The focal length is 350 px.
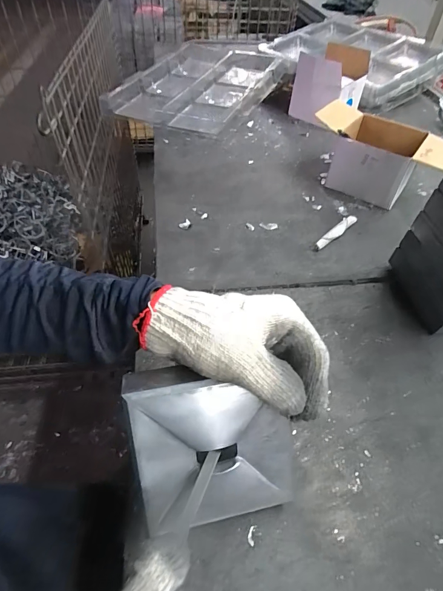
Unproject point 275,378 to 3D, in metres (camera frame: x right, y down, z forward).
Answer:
(0.039, 0.060, 0.251)

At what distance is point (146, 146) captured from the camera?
6.562 feet

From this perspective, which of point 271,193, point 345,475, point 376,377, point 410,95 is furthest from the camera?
point 410,95

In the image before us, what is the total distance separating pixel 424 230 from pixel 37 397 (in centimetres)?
118.6

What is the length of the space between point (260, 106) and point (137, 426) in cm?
89.2

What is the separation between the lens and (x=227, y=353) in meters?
0.250

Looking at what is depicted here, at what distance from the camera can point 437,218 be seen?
0.424 metres

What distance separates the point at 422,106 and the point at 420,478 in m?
0.953

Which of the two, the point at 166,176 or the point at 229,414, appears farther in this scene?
the point at 166,176

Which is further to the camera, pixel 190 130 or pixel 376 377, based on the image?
pixel 190 130

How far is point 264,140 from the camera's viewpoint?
0.795 metres

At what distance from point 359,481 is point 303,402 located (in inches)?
5.72

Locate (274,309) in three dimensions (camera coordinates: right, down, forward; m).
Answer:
(0.042, 0.011, 0.273)

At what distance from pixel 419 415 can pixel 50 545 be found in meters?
0.421

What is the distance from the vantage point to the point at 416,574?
29.2cm

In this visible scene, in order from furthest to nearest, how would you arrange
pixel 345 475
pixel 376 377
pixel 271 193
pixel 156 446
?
pixel 271 193, pixel 376 377, pixel 345 475, pixel 156 446

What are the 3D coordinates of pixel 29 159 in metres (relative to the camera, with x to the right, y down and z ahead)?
(-0.894, -0.631, 1.623)

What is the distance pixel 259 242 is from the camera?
563mm

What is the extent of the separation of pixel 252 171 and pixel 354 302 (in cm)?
35.6

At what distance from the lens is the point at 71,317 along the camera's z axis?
297mm

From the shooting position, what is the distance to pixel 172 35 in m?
1.950

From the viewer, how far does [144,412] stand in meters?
0.256
